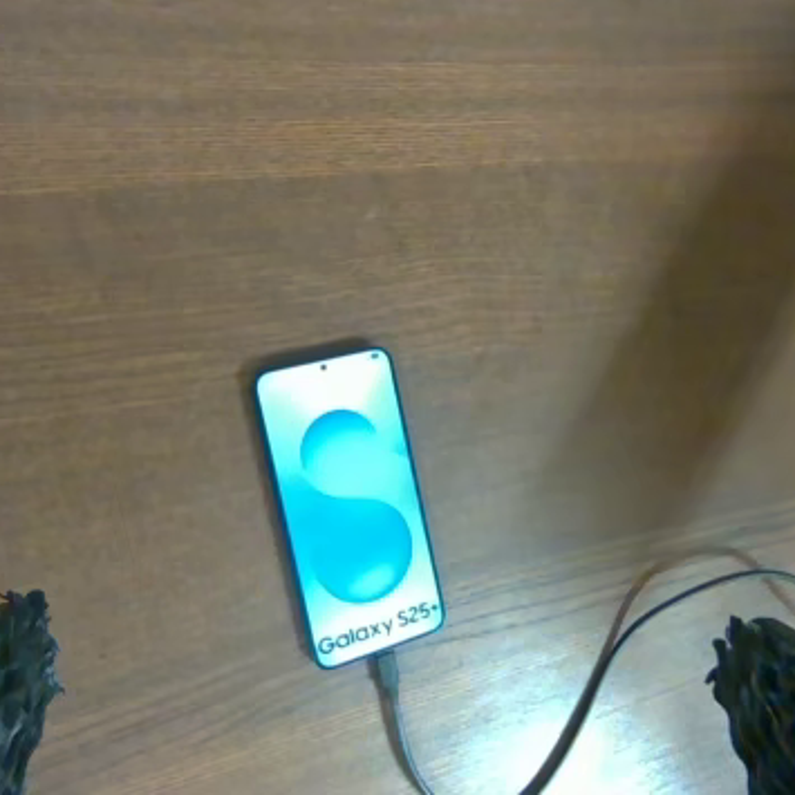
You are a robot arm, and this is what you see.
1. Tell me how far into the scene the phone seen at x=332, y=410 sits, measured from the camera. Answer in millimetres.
376 millimetres.
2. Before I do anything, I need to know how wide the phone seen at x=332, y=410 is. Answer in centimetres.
7.4 centimetres.
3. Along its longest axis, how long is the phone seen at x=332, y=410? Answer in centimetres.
15.4 centimetres.
